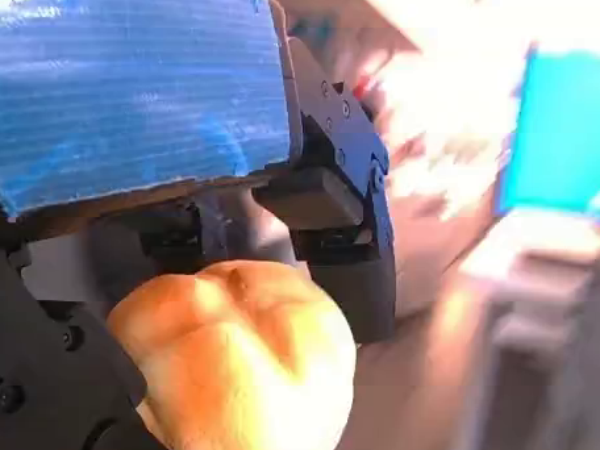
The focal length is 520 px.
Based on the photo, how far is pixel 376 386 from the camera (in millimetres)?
1898

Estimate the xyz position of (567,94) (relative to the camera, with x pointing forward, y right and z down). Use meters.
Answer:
(1.031, 0.521, -0.253)

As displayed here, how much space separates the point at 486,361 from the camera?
1.24m

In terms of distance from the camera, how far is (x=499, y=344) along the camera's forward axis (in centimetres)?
121.8

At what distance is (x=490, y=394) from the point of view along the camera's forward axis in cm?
124.4

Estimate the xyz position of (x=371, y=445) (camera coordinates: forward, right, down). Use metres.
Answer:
(1.518, 0.217, 0.667)

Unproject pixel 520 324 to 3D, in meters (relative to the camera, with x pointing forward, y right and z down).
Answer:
(1.121, 0.481, 0.218)

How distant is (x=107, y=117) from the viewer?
6.2 centimetres

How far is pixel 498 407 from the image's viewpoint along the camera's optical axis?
48.95 inches

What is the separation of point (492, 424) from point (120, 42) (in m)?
1.39

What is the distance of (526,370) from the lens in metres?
1.19

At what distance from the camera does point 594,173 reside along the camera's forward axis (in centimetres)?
103.2

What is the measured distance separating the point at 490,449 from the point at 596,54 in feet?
3.05

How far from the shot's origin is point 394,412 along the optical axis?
5.664 ft
